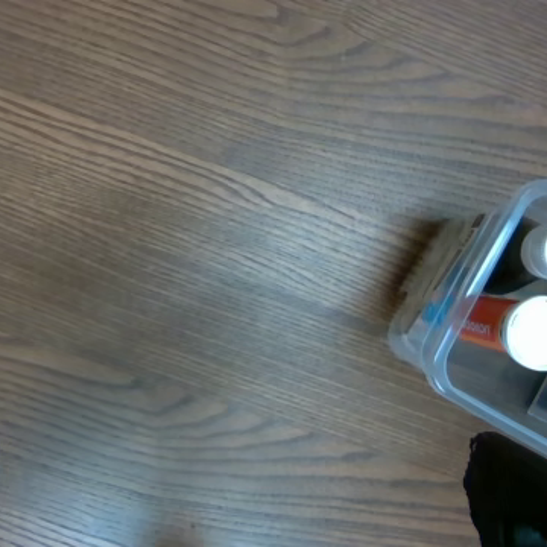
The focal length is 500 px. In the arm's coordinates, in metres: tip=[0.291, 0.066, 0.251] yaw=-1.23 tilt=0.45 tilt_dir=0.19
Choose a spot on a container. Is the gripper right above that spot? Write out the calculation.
Container: pixel (520, 397)
Spot straight below the gripper: (202, 318)
Error right in the image ≈ 0.239 m
Error up in the image ≈ -0.058 m
Image right, in the arm's axes = (cos(yaw), sin(yaw)) = (cos(-1.23), sin(-1.23)) = (0.334, -0.942)
Image up, in the arm's axes = (-sin(yaw), cos(yaw)) = (0.942, 0.334)
Move = error right × image right + error up × image up = 0.239 × (0.334, -0.942) + (-0.058) × (0.942, 0.334) = (0.025, -0.245) m
New position = tip + move = (0.291, 0.066) + (0.025, -0.245) = (0.316, -0.179) m
Length of the move = √(0.025² + (-0.245)²) = 0.246 m
Lined up (within 0.02 m)? 0.246 ≥ 0.02, so no
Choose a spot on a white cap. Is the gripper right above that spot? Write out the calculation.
White cap: pixel (540, 328)
Spot straight below the gripper: (202, 318)
Error right in the image ≈ 0.150 m
Error up in the image ≈ 0.009 m (as if seen from straight overhead; perspective puts the point's pixel below the landing spot)
Image right, in the arm's axes = (cos(yaw), sin(yaw)) = (cos(-1.23), sin(-1.23)) = (0.334, -0.942)
Image up, in the arm's axes = (-sin(yaw), cos(yaw)) = (0.942, 0.334)
Move = error right × image right + error up × image up = 0.150 × (0.334, -0.942) + 0.009 × (0.942, 0.334) = (0.059, -0.138) m
New position = tip + move = (0.291, 0.066) + (0.059, -0.138) = (0.350, -0.072) m
Length of the move = √(0.059² + (-0.138)²) = 0.150 m
Lined up (within 0.02 m)? 0.150 ≥ 0.02, so no
